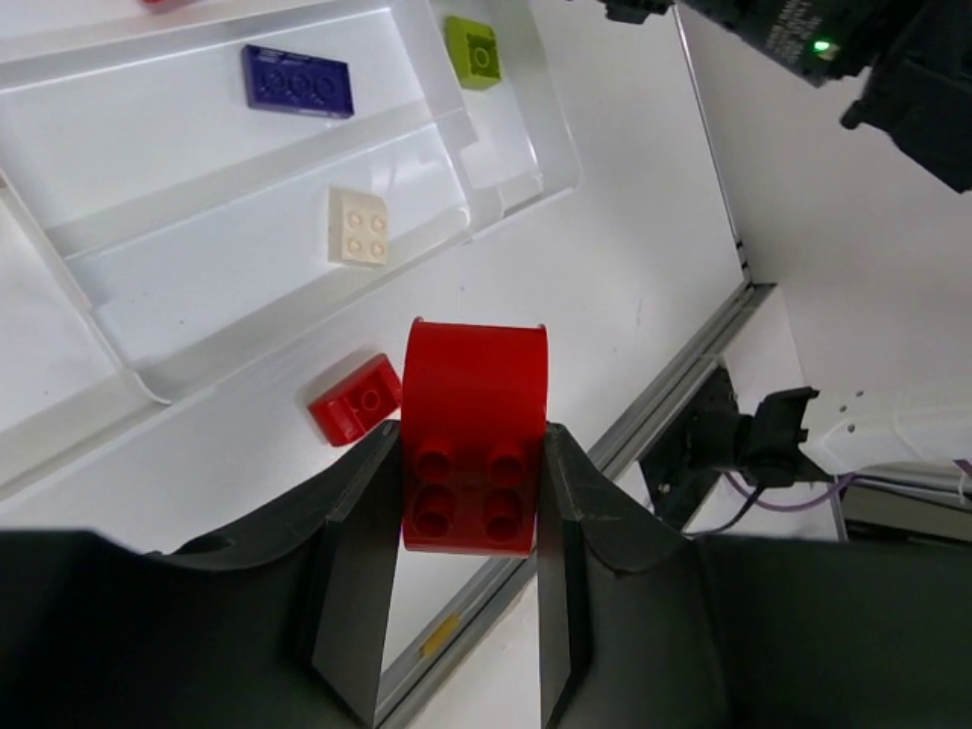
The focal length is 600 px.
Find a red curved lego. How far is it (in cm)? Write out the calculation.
Position in the image: (474, 394)
Edges: (466, 553), (478, 327)
Size in the image = √((478 - 466)² + (553 - 327)²) = 226 px
Actual size ≈ 5.3 cm
Depth = focal length × actual size / size in the image = 600 × 5.3 / 226 = 14.1 cm
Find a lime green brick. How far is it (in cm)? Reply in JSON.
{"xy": [474, 52], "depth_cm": 42.8}
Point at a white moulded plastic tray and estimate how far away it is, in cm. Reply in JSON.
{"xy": [167, 201], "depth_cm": 31.3}
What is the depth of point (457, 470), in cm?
13.6
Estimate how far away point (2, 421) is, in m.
0.271
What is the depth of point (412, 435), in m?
0.134
